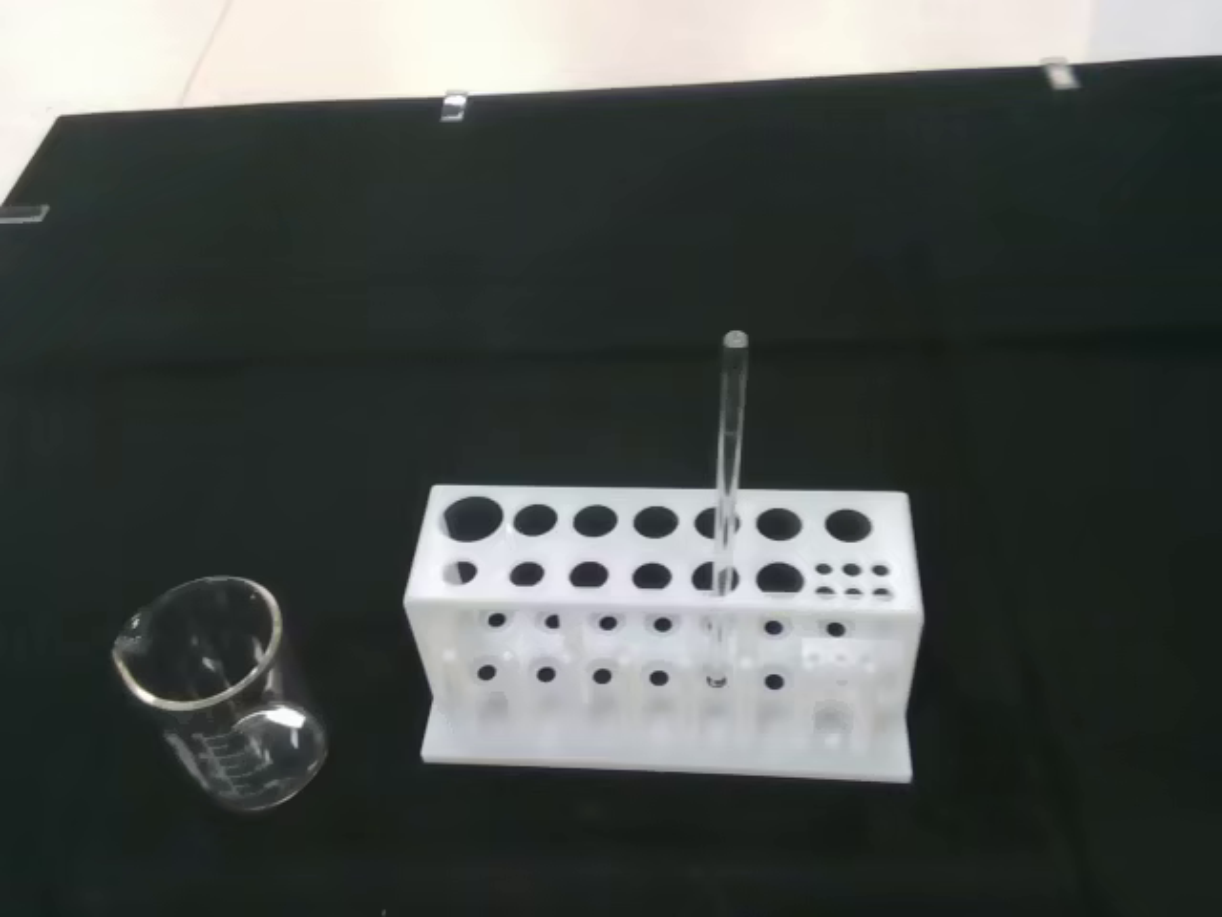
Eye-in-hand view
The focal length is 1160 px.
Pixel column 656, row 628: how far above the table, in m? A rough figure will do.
0.04 m
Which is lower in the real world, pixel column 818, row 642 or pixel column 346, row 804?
pixel column 346, row 804
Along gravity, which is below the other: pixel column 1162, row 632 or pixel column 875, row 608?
pixel column 1162, row 632
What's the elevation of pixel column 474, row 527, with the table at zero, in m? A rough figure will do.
0.08 m
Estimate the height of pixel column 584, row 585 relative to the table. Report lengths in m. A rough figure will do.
0.08 m
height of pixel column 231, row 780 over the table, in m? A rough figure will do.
0.03 m
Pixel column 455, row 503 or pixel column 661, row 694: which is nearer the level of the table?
pixel column 661, row 694
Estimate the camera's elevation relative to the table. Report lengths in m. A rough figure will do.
0.50 m
